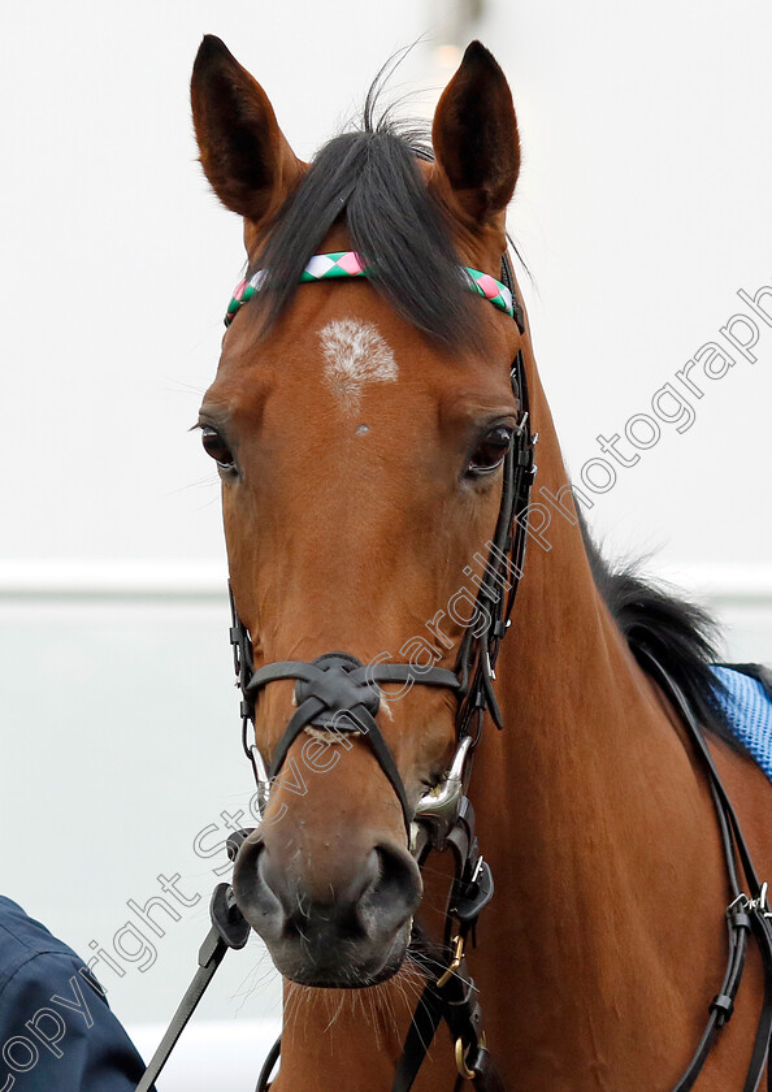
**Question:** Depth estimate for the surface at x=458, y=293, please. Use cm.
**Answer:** about 137.3 centimeters

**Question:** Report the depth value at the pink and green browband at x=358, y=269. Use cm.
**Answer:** about 136.9 centimeters

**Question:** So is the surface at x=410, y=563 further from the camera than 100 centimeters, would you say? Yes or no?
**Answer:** yes

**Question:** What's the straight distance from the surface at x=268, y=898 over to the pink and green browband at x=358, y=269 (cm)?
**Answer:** about 48.1 centimeters

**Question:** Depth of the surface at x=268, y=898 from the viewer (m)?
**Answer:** about 1.219 meters

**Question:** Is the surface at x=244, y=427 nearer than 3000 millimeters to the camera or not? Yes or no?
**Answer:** yes

